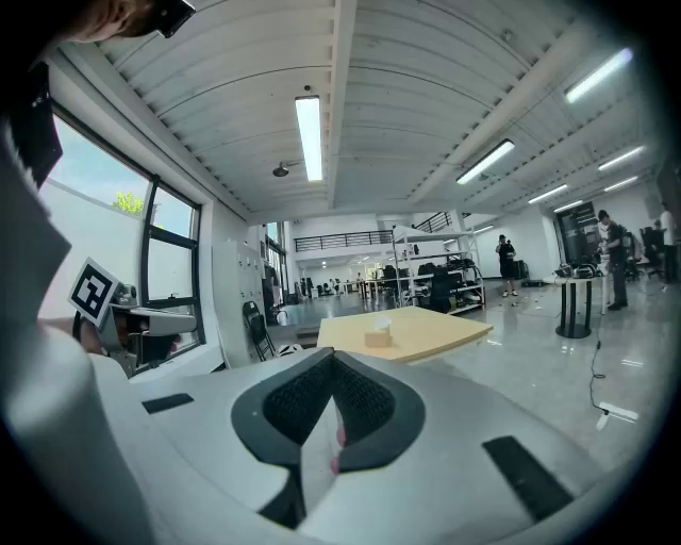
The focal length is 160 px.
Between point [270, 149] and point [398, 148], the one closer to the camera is point [270, 149].
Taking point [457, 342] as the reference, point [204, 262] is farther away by 1.18 meters.
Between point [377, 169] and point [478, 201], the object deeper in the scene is point [478, 201].
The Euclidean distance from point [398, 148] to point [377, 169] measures 0.50 meters.
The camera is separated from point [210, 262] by 1.82 meters.
